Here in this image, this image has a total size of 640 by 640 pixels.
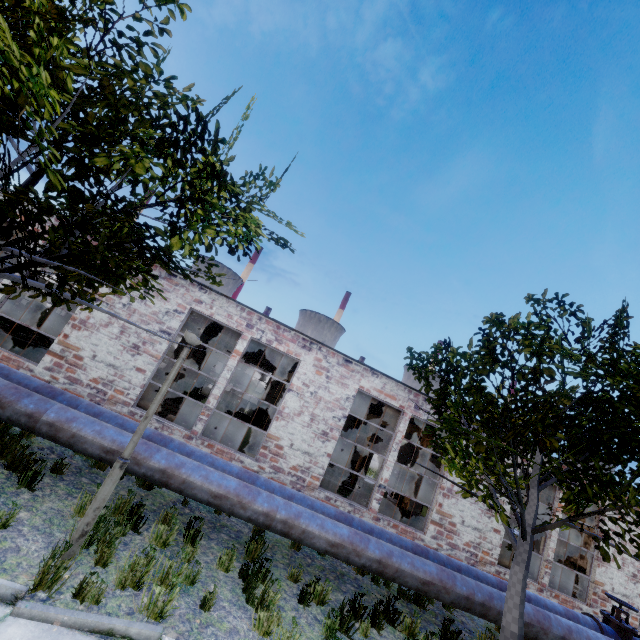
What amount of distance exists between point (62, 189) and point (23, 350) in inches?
361

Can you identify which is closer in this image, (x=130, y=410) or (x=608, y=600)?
(x=130, y=410)

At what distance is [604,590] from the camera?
35.0ft

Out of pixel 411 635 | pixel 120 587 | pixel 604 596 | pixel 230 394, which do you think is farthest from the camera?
pixel 230 394

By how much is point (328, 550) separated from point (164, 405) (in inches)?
551

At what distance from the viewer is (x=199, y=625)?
415cm

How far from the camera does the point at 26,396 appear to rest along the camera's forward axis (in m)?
5.54

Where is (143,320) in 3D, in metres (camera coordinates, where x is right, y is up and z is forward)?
(-5.06, -0.01, 9.18)

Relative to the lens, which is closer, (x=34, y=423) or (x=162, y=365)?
(x=34, y=423)

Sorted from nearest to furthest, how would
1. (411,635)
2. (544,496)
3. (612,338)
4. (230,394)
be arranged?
(612,338), (411,635), (544,496), (230,394)

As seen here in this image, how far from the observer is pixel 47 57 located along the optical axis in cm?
361

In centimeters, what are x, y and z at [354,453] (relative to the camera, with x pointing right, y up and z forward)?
(236, -913, 2188)

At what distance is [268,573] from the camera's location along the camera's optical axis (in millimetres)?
5664

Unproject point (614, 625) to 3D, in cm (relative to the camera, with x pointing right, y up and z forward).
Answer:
(756, -785, 822)

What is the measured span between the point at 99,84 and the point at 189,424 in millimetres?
8342

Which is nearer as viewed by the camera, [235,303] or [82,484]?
[82,484]

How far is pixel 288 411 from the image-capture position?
376 inches

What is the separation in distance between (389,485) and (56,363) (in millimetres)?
21548

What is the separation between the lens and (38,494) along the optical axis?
5.26 m

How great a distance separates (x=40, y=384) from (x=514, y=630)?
379 inches

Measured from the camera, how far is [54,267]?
400cm

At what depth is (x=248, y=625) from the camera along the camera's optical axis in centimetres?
450

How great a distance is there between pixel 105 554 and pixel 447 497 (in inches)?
367
